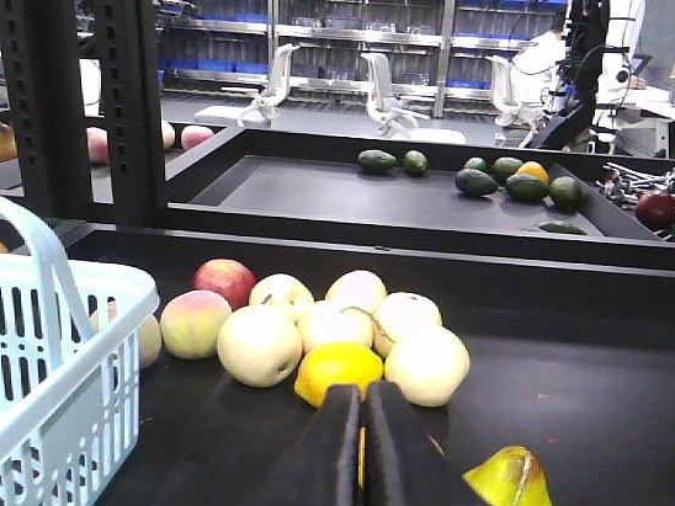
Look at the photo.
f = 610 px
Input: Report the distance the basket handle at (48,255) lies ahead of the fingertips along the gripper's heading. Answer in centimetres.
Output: Approximately 22.9 cm.
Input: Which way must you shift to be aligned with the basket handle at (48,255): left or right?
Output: Left, as far as I can tell.
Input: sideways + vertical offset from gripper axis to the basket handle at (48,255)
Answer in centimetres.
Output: The gripper should go 17.3 cm left and 4.3 cm down.
